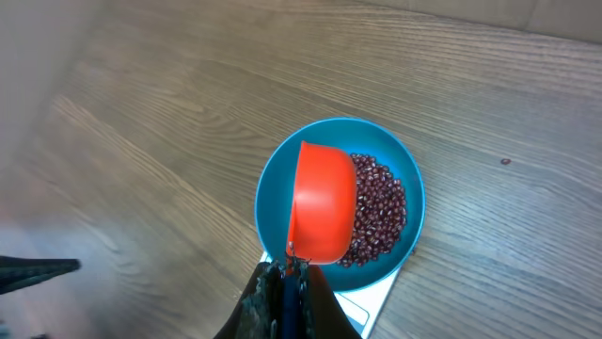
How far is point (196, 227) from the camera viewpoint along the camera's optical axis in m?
0.469

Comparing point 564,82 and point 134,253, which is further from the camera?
point 134,253

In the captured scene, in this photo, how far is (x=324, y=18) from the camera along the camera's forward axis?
0.485 m

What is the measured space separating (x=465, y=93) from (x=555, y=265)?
0.669 ft

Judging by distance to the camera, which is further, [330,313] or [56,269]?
[56,269]

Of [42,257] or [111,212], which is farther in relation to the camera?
[42,257]

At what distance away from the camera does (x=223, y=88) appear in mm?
527

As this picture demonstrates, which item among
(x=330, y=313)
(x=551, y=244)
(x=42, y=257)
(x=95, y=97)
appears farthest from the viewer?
(x=95, y=97)

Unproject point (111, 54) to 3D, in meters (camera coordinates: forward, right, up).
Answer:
(0.700, -0.432, 0.263)

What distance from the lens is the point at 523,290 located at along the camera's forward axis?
295 millimetres

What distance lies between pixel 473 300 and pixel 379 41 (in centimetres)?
34.5

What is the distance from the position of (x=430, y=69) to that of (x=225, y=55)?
0.349 metres

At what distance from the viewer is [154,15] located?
674 millimetres

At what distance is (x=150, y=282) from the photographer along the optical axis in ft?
1.556

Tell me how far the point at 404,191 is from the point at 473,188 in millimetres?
87

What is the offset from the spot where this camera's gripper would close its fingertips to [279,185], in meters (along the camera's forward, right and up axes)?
(0.253, -0.021, 0.016)

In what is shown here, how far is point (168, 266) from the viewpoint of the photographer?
18.49 inches

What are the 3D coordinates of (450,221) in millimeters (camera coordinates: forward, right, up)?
(336, 168, -59)

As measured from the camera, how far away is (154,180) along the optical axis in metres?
0.532

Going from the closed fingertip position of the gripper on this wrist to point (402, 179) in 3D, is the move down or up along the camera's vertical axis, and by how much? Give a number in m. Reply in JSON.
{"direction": "up", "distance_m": 0.023}

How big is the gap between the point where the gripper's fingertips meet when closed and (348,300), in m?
0.271

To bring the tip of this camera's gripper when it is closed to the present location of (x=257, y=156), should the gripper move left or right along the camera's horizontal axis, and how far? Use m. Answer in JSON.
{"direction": "left", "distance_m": 0.062}

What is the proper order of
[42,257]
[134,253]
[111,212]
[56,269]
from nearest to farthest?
[56,269] < [134,253] < [111,212] < [42,257]

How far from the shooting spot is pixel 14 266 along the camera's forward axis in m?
0.227

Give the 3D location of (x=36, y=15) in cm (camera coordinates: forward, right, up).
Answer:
(65.8, -56.9, 33.1)

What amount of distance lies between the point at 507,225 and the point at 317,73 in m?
0.312

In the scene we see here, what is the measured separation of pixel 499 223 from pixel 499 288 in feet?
0.213
